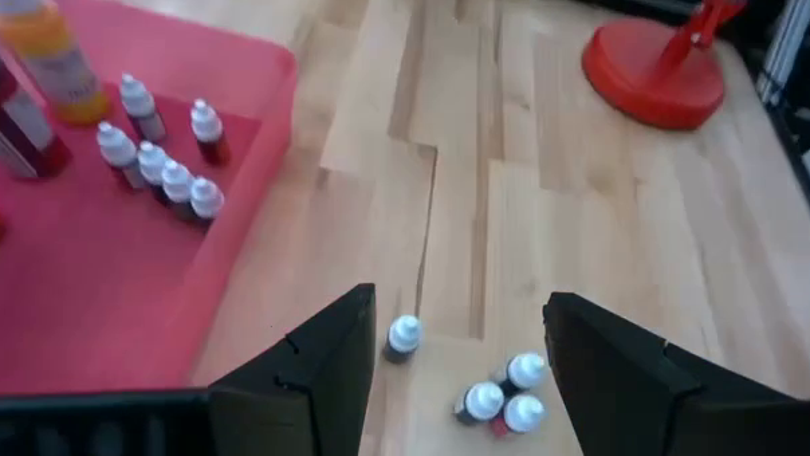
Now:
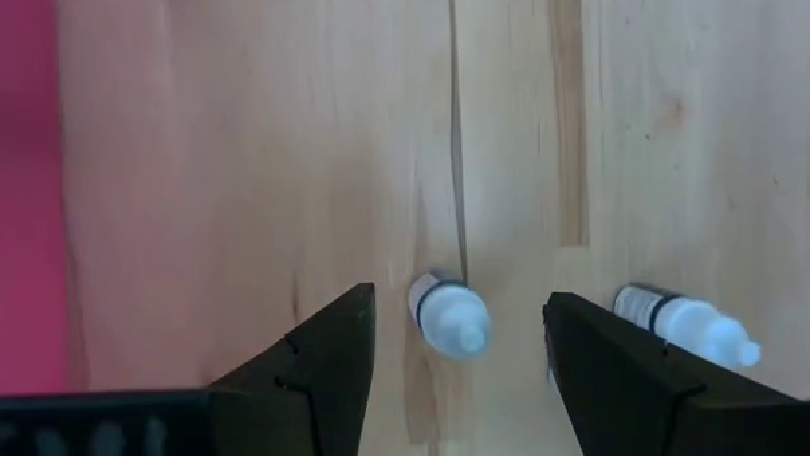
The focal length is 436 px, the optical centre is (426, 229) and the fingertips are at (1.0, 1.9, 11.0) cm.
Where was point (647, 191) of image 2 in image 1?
[515, 320]
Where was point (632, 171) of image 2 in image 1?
[508, 309]
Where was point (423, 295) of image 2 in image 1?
[392, 349]
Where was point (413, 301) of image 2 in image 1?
[387, 343]
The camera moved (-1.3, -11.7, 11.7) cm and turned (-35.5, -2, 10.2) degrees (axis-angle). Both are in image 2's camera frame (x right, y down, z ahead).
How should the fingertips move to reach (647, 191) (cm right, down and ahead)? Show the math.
In image 1: (515, 320)
Lens distortion: small
Without the rotation = (515, 320) rotated by (35.5, 2, -10.2) degrees = (529, 17)
Shift in y = 17 - 191 = -174 px
Pixels from centre = 17 - 229 = -212 px
Depth = (focal length · move down - pixels from centre · move ahead) / shift = (436 · (-11.7) - (-212) · 11.7) / (-174) = (-5101.2 - (-2480.4)) / (-174) = -2620.8 / (-174) = 15.1 cm
Right of the camera = (x - centre x) · depth / focal length = (647 - 426) · 15.1 / 436 = 7.7 cm
Down from the camera = (y - centre y) · depth / focal length = (191 - 229) · 15.1 / 436 = -1.3 cm
Offset = (right, down, depth) - fingertips = (7.7, -1.3, 15.1) - (1.0, 1.9, 11.0) = (6.7, -3.2, 4.1) cm
If I closed now, would that point be between the fingertips? no
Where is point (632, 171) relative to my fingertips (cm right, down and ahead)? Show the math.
In image 1: (508, 309)
Lens distortion: small
Without the rotation = (508, 309) rotated by (35.5, 2, -10.2) degrees = (521, 6)
Shift in y = 6 - 171 = -165 px
Pixels from centre = 6 - 229 = -223 px
Depth = (focal length · move down - pixels from centre · move ahead) / shift = (436 · (-11.7) - (-223) · 11.7) / (-165) = (-5101.2 - (-2609.1)) / (-165) = -2492.1 / (-165) = 15.1 cm
Right of the camera = (x - centre x) · depth / focal length = (632 - 426) · 15.1 / 436 = 7.1 cm
Down from the camera = (y - centre y) · depth / focal length = (171 - 229) · 15.1 / 436 = -2.0 cm
Offset = (right, down, depth) - fingertips = (7.1, -2.0, 15.1) - (1.0, 1.9, 11.0) = (6.1, -3.9, 4.1) cm
If I closed now, would that point be between the fingertips? no
